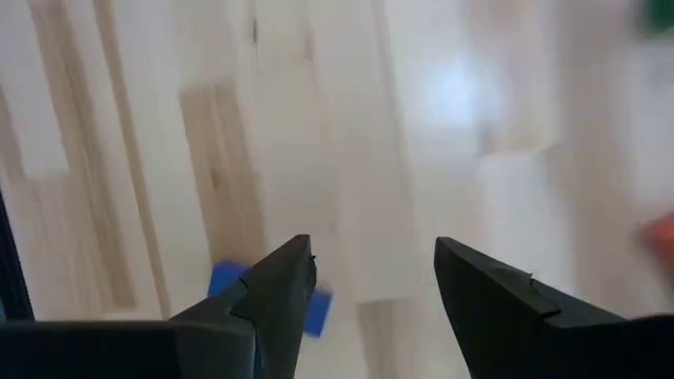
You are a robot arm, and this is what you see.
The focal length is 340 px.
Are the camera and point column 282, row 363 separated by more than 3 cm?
Yes.
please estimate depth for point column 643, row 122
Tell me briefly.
Depth: 18.9 cm.
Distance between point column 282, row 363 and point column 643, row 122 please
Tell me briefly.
Around 22.7 cm.
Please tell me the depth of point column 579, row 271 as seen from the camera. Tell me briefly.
Maybe 20.0 cm.
